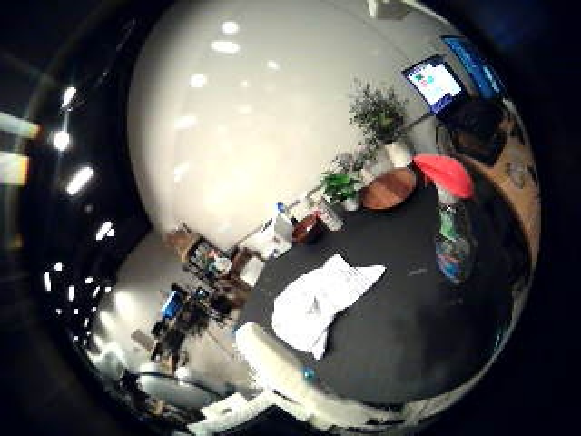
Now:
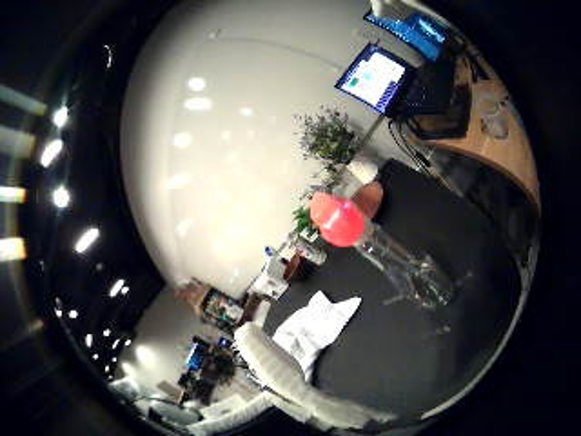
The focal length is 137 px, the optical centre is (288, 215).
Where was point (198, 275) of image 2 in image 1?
[189, 222]
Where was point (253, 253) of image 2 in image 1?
[252, 208]
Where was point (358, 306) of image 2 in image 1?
[382, 273]
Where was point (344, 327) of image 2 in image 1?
[365, 292]
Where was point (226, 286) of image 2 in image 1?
[215, 236]
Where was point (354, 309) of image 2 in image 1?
[378, 276]
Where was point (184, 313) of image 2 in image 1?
[167, 259]
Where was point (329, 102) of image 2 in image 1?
[386, 82]
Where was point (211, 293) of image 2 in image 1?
[200, 242]
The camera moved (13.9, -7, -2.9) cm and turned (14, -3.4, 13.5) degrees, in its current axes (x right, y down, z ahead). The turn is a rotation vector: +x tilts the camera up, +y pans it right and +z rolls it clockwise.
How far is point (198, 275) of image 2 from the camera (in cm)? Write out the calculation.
In image 1: (189, 222)
Lens distortion: too large to triangulate
Estimated depth ≈ 203.2 cm
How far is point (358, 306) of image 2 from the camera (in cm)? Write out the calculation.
In image 1: (382, 273)
Lens distortion: too large to triangulate
Estimated depth ≈ 30.0 cm
